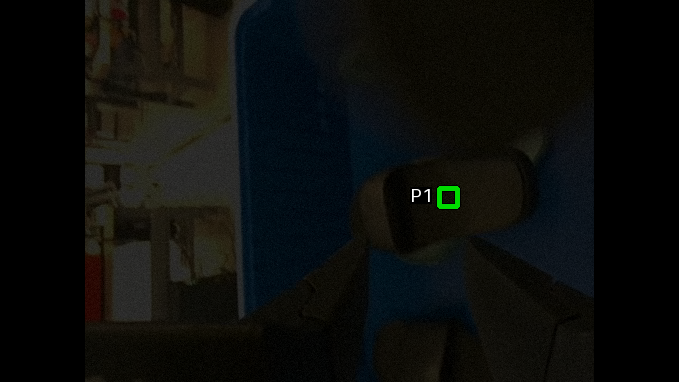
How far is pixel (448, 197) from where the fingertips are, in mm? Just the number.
294
